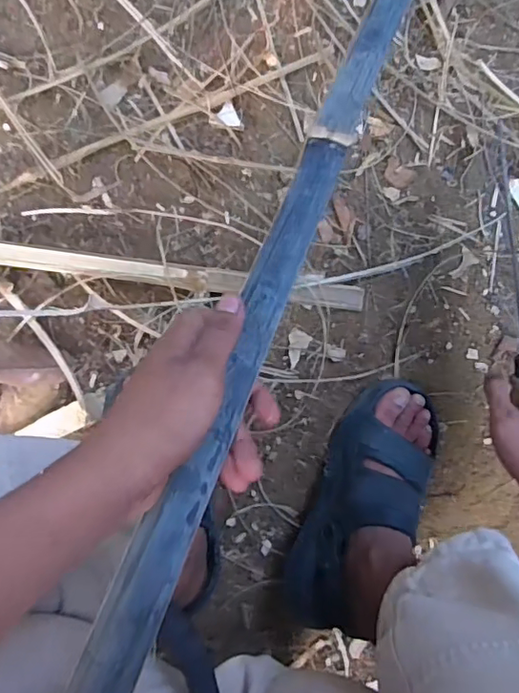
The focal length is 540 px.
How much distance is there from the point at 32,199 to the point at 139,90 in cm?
15.9

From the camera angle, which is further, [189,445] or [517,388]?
[517,388]

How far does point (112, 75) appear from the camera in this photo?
1.857 feet

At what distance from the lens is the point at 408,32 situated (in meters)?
0.557

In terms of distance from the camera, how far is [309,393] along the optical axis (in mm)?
611

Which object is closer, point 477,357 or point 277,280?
point 277,280

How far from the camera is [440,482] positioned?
2.090ft

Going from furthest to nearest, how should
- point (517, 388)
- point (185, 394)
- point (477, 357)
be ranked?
point (477, 357) → point (517, 388) → point (185, 394)

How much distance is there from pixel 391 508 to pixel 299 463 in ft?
0.404

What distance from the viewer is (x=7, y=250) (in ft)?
1.866

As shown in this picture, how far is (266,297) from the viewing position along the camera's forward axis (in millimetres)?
356

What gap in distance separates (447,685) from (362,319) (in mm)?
381

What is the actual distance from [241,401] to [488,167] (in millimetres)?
432

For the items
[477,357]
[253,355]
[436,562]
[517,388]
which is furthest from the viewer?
[477,357]

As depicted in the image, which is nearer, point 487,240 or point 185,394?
point 185,394

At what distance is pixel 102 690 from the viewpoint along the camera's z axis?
11.48 inches

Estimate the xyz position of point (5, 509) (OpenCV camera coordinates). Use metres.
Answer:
(-0.111, 0.071, 0.259)

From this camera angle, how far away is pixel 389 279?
592mm

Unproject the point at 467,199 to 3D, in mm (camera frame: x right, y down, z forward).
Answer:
(236, -166, 583)

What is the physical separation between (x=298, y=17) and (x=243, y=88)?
0.096m

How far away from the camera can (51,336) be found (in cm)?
59.9

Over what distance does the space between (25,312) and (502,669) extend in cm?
52.6

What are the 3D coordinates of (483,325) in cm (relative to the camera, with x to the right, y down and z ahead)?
(26.3, -2.6, 61.1)
